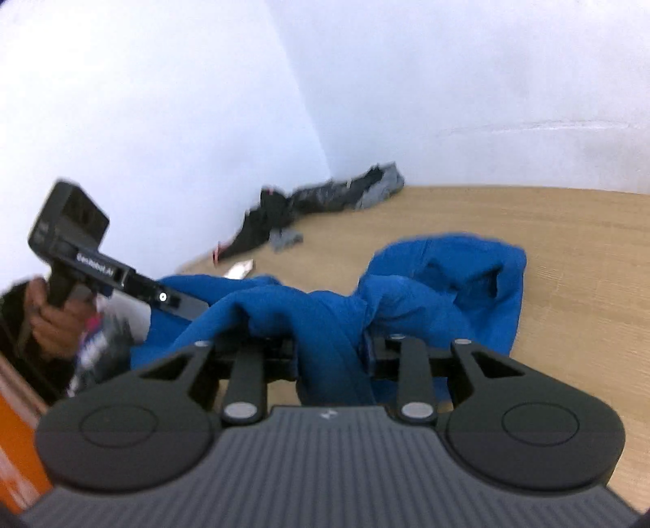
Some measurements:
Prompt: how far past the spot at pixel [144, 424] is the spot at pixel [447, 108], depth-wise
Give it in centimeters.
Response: About 59 cm.

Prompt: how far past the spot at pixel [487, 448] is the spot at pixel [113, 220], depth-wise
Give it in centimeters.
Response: About 88 cm.

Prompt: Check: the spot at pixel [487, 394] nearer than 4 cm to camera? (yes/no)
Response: No.

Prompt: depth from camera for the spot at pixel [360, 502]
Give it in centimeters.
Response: About 4 cm.

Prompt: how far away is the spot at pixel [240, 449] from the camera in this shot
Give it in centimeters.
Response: About 5 cm.

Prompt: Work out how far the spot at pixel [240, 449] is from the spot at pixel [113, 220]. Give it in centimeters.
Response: About 124 cm.

